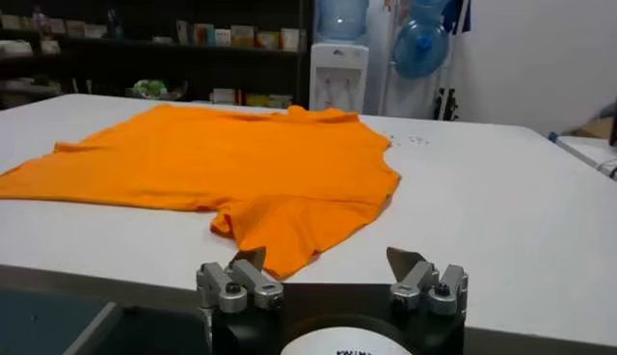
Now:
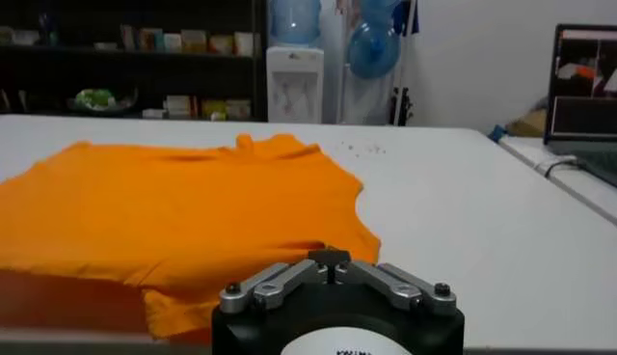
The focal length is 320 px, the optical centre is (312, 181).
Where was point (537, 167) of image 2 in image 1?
[599, 167]
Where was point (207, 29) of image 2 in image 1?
[255, 25]
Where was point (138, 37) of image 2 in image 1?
[191, 32]
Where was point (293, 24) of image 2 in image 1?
[339, 20]
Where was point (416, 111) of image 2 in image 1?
[462, 114]
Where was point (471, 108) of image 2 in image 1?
[524, 113]
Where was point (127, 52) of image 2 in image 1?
[181, 46]
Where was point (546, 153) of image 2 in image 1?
[611, 154]
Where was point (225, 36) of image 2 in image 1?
[272, 32]
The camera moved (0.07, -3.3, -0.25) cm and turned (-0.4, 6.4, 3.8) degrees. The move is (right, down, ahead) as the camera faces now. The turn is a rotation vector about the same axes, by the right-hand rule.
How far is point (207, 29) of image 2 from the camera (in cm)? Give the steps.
Match in image 1: (255, 25)
Lens distortion: small
Without the rotation = (255, 25) rotated by (0.4, -6.4, -3.8) degrees = (206, 23)
Shift in y = 23 − 29 = -6 px, too small to triangulate
Depth by eye ≈ 189.7 cm
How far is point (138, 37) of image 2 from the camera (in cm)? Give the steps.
Match in image 1: (191, 32)
Lens distortion: small
Without the rotation = (191, 32) rotated by (0.4, -6.4, -3.8) degrees = (137, 31)
Shift in y = 31 − 37 = -6 px, too small to triangulate
Depth by eye ≈ 186.0 cm
